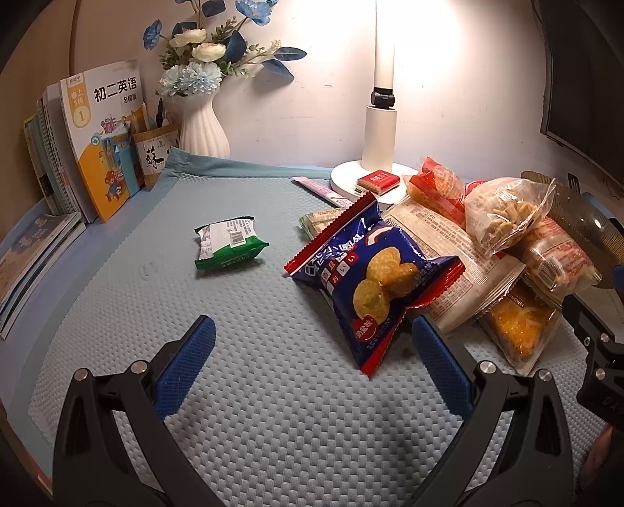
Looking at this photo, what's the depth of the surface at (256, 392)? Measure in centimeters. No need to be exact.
Roughly 12 centimeters
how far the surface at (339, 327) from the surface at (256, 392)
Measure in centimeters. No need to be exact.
Roughly 7 centimeters
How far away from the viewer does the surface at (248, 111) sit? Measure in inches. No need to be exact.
Roughly 15 inches
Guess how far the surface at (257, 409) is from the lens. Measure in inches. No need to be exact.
Roughly 5 inches
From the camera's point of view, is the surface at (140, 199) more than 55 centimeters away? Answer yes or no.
No
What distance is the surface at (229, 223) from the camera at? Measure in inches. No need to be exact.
Roughly 9 inches
